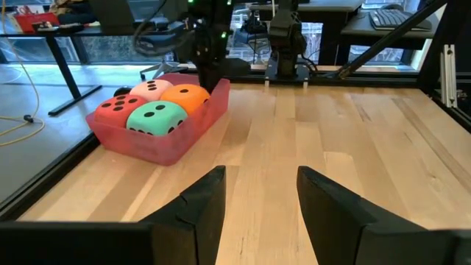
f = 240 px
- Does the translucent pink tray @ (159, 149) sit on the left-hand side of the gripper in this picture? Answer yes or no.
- Yes
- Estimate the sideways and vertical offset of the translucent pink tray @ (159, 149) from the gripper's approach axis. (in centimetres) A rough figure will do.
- Left 14 cm, down 10 cm
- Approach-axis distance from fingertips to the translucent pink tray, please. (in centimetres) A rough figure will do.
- About 26 cm
